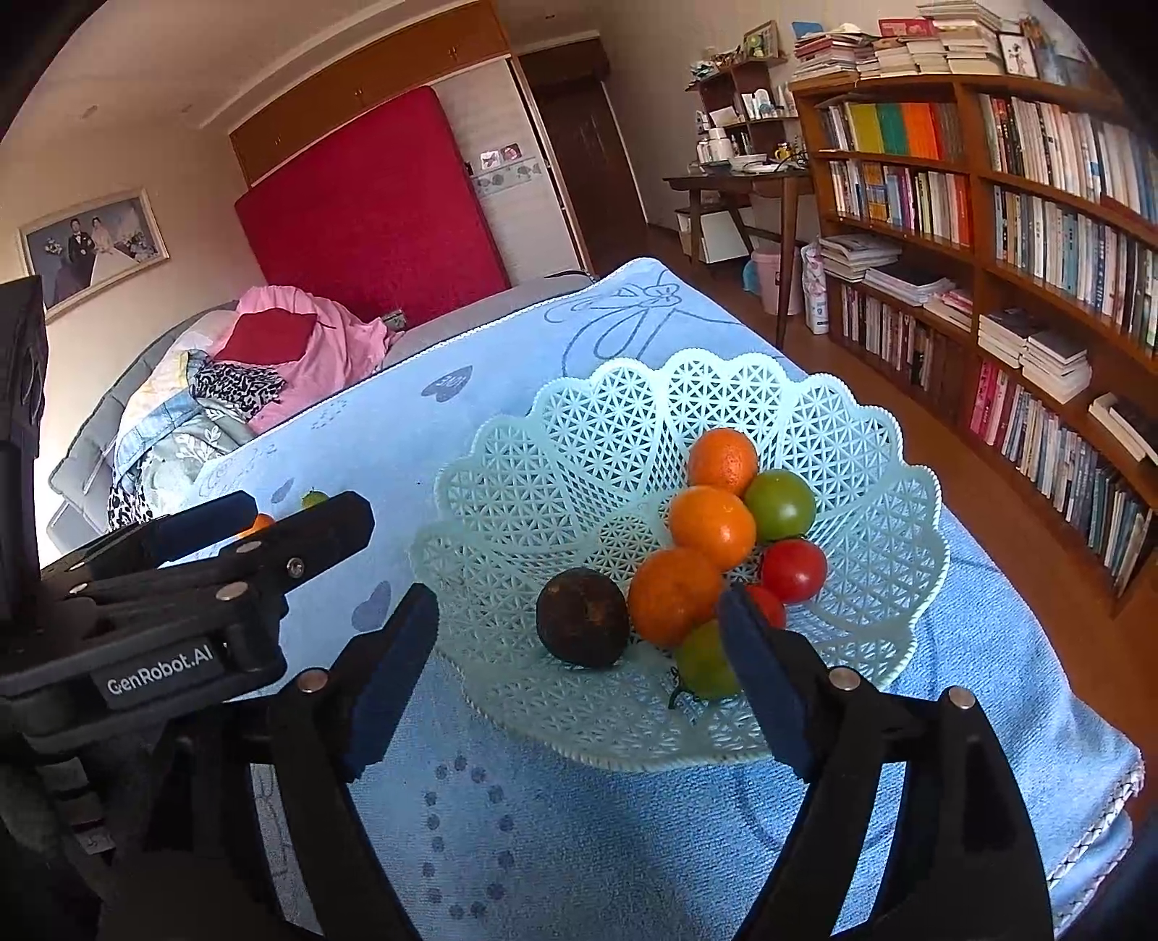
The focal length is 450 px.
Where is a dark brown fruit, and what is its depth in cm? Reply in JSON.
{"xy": [583, 617], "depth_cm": 16.2}
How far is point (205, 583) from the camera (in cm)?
6.8
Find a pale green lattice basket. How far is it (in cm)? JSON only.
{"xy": [565, 464], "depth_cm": 24.7}
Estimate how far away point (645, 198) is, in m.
4.52
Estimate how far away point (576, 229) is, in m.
3.17
